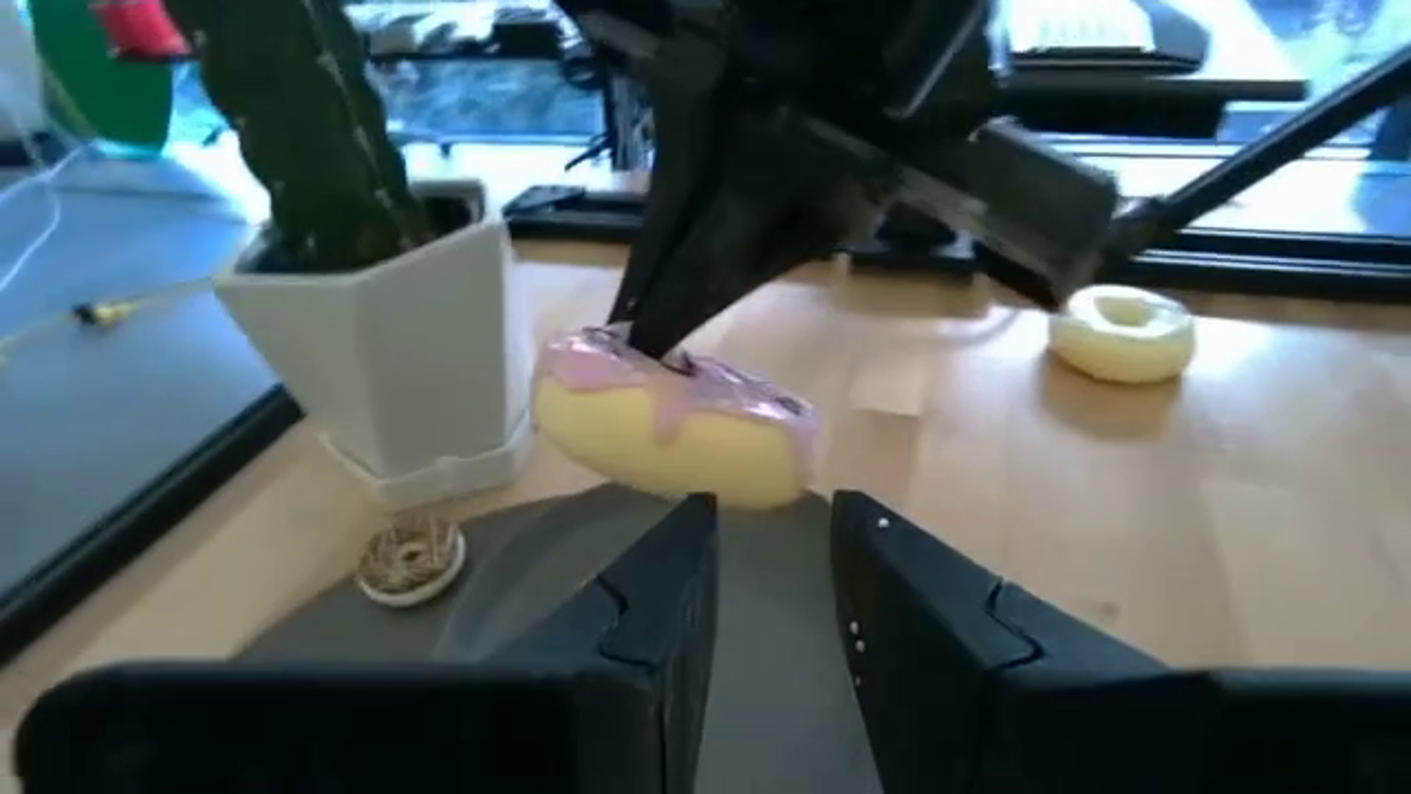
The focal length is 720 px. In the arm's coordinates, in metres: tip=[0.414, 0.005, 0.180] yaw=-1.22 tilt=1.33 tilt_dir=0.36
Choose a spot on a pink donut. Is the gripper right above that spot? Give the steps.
Pink donut: at (671, 424)
Going straight down, the gripper lands: below the picture
Offset right in the picture ≈ -0.020 m
Offset up in the picture ≈ 0.058 m
Picture right, in the arm's axes = (cos(yaw), sin(yaw)) = (cos(-1.22), sin(-1.22)) = (0.344, -0.939)
Picture up, in the arm's axes = (-sin(yaw), cos(yaw)) = (0.939, 0.344)
Move = offset right · picture right + offset up · picture up = -0.020 · (0.344, -0.939) + 0.058 · (0.939, 0.344) = (0.048, 0.039) m
Goal = tip + move = (0.414, 0.005) + (0.048, 0.039) = (0.462, 0.044) m
Distance to move = √(0.048² + 0.039²) = 0.062 m
Lined up (within 0.02 m)? 0.062 ≥ 0.02, so no
